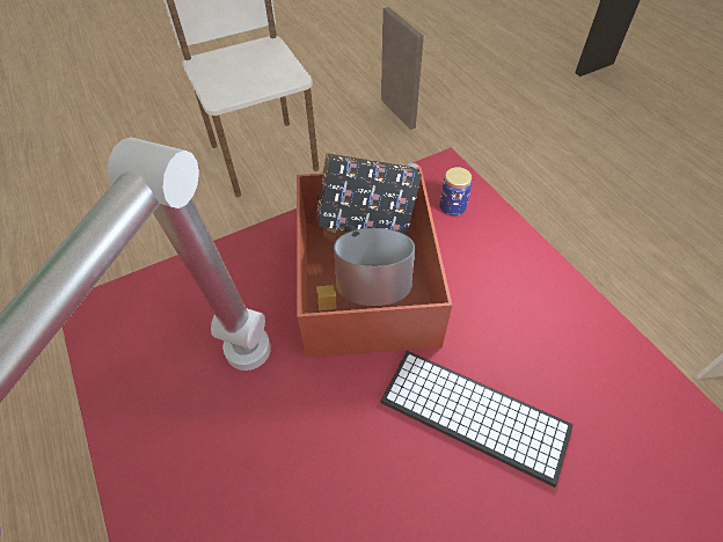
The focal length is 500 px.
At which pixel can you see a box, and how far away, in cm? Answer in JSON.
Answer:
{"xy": [366, 193], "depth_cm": 111.0}

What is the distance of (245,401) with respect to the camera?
1044 mm

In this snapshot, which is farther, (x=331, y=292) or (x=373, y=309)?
(x=331, y=292)

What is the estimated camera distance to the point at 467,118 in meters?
2.577

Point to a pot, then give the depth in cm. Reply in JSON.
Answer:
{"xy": [373, 254], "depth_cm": 116.0}

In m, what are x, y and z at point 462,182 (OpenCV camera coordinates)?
(0.254, -0.222, 1.265)

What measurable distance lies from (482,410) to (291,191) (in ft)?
4.994

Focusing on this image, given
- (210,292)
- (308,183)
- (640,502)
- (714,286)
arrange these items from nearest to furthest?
(210,292)
(640,502)
(308,183)
(714,286)

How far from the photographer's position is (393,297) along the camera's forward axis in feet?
3.400

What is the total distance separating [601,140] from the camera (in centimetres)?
245.9

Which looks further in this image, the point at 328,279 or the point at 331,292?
the point at 328,279

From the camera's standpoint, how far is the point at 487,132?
2508 mm

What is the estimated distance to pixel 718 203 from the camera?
219.7 cm

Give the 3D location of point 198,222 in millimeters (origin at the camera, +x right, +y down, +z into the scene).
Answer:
(-237, -70, 732)

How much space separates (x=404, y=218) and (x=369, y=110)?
1643 millimetres

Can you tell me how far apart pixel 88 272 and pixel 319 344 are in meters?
0.555

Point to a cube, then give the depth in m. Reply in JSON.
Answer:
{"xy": [326, 298], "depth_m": 1.129}

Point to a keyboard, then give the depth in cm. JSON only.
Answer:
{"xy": [480, 417], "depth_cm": 100.1}

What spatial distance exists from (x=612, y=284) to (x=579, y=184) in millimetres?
551

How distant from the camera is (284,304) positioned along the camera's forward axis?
1.188m

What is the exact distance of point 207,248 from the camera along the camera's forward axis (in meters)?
0.776
